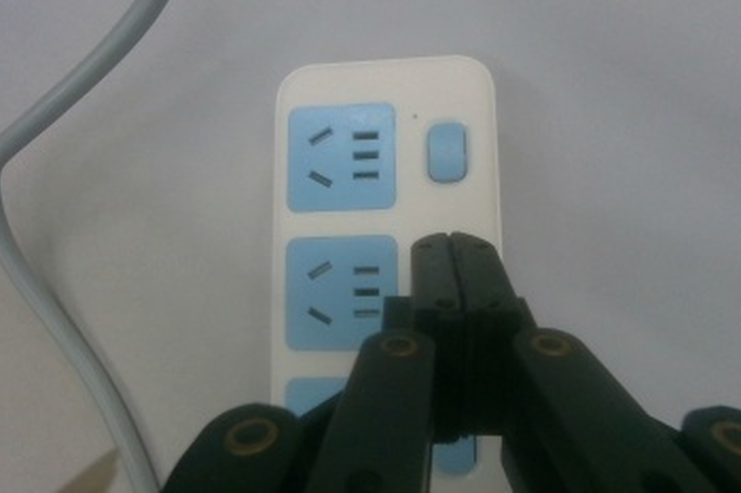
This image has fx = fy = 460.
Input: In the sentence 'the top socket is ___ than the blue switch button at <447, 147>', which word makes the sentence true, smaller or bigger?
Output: bigger
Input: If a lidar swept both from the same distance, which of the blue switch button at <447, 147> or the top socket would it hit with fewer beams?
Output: the blue switch button
